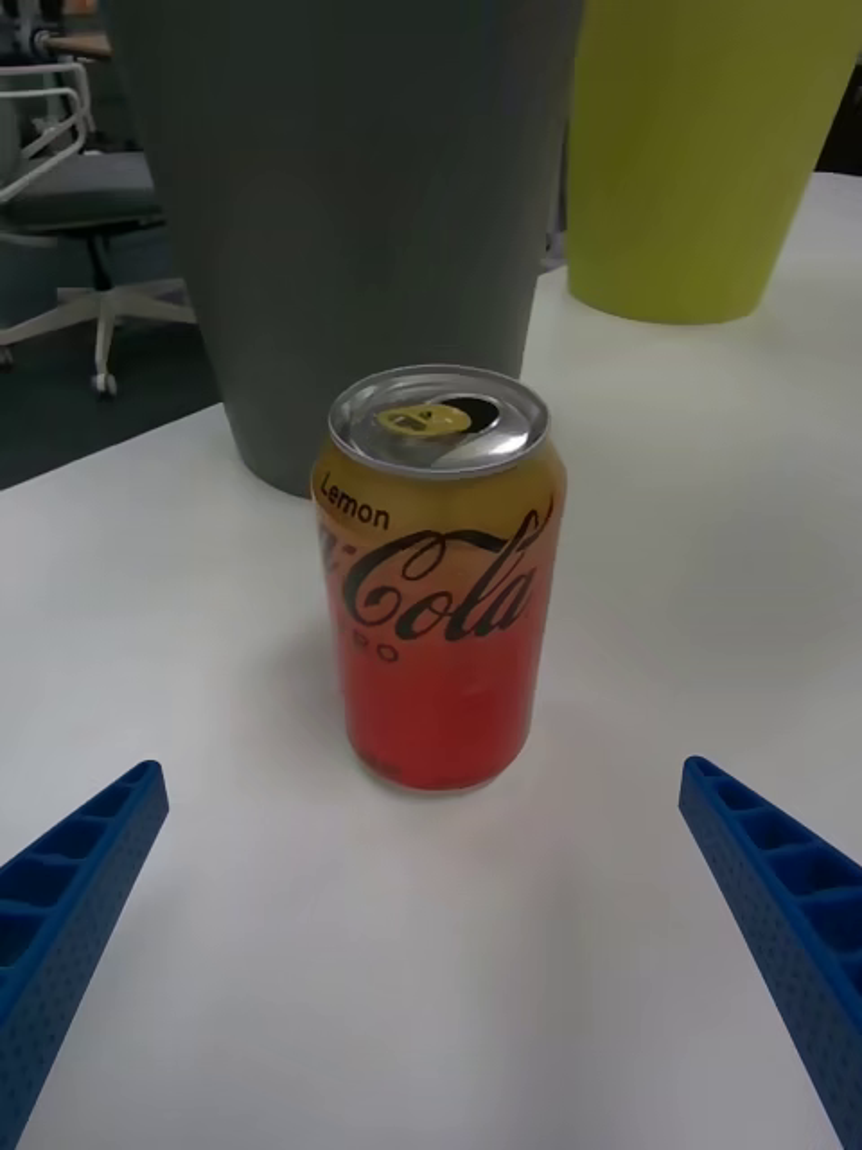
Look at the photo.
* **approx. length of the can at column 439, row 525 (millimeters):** 128
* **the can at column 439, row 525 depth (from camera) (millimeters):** 160
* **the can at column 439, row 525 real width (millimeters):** 61
